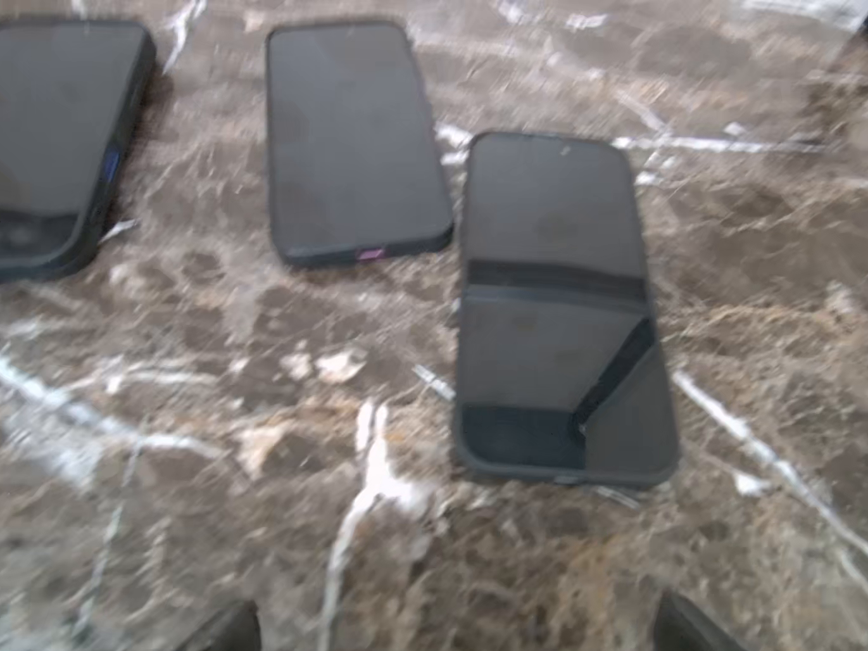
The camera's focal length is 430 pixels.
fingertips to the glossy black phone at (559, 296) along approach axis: 0.09 metres.
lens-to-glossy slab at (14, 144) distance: 0.18 metres.
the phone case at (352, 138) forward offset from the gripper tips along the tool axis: 0.15 metres.
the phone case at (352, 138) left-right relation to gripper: Left.
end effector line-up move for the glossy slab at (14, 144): Left 0.19 metres, up 0.09 metres.
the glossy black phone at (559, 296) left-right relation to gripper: Right.
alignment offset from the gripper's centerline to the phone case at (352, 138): Left 0.04 metres, up 0.09 metres.
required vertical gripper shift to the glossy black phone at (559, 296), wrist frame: Up 0.04 metres.
